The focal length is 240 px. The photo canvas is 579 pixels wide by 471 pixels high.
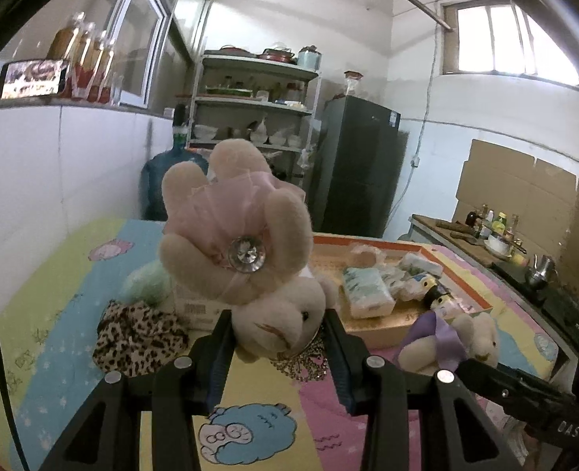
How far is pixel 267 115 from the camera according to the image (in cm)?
201.2

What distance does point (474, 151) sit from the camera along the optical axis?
128.4 cm

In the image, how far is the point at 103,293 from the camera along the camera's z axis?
0.230m

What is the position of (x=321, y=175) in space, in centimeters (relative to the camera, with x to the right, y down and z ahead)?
(28.3, -53.5, 211.5)

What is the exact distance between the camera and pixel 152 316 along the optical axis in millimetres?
189

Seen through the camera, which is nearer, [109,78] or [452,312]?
[452,312]

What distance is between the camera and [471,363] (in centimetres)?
10.2

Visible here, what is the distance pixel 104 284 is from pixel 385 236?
94.89 inches

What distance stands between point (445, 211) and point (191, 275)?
1.987 meters

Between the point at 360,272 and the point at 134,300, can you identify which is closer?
the point at 134,300

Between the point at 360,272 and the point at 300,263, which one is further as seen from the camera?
the point at 360,272

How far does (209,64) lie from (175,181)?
2.218 metres

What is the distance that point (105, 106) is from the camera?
1.374ft

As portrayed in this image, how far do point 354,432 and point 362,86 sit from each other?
9.161ft

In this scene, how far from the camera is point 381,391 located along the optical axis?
60 mm

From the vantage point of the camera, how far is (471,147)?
4.313 feet

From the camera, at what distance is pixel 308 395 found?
0.173m

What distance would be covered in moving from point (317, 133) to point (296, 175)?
512 mm

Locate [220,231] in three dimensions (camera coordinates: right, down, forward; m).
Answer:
(-0.027, -0.002, 0.091)

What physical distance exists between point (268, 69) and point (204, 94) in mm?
603

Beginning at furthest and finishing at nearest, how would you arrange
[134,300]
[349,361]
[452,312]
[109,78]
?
[109,78], [452,312], [134,300], [349,361]

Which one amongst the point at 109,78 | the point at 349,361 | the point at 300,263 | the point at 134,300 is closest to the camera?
the point at 349,361

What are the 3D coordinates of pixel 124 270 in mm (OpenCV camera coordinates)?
(-232, 46, 283)
